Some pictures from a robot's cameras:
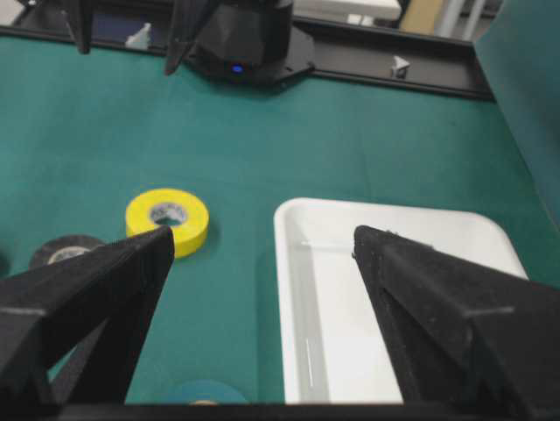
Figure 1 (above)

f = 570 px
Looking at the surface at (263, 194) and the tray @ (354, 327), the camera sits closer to the tray @ (354, 327).
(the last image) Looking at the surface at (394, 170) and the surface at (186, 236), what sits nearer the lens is the surface at (186, 236).
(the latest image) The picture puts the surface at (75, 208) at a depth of 517mm.
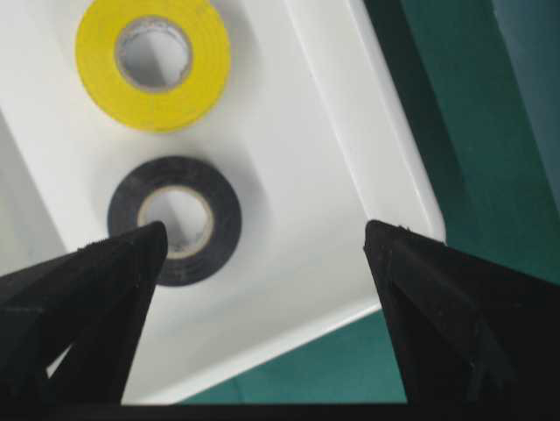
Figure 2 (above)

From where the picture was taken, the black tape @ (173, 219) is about 296mm away.
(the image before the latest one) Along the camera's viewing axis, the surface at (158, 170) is 577mm out.
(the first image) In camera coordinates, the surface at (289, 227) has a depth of 502mm.
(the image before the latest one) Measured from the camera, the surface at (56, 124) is 606mm away.
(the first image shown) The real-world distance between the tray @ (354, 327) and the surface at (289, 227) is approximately 104mm.
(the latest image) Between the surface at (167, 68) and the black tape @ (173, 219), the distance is 77mm.
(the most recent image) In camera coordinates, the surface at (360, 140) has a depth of 307mm.
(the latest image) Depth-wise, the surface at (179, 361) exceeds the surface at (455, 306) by 194mm.
